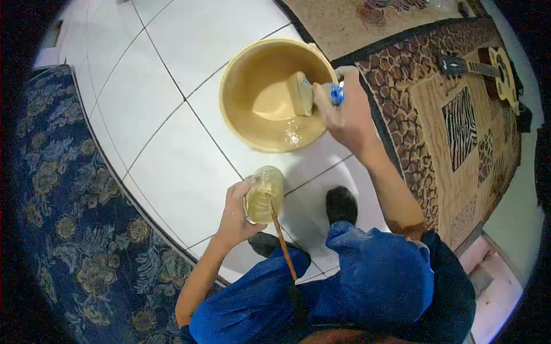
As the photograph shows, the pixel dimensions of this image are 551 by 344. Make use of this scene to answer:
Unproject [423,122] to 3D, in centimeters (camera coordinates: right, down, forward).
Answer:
(48.4, -16.0, 44.9)

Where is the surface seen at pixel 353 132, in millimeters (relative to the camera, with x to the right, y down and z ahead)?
(99, -51, 229)

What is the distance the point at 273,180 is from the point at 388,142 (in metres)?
0.365

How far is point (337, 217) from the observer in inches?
19.52

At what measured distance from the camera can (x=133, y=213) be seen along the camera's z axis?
1.646 feet

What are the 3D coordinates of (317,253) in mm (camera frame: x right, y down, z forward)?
(130, 320, 606)

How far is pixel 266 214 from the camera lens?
0.424 metres

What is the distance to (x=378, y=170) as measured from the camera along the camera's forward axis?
245mm

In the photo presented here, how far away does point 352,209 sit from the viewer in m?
0.492

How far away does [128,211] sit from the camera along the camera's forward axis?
0.480 m

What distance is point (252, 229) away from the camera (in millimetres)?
353

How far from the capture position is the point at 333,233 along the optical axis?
0.455 metres

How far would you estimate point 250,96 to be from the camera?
402 millimetres
